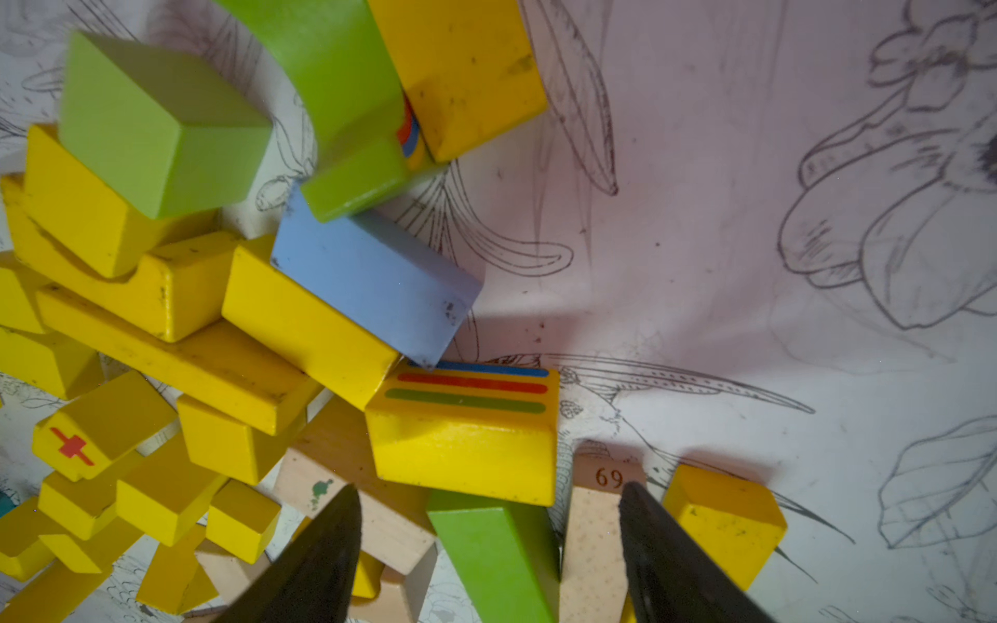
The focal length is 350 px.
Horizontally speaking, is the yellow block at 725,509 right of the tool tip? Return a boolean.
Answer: true
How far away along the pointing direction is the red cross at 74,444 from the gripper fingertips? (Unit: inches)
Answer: 1.7 in
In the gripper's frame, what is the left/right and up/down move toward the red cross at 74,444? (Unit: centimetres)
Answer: 17.6 cm to the left and 2.7 cm down
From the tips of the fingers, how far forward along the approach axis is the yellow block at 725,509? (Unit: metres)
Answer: 0.010 m
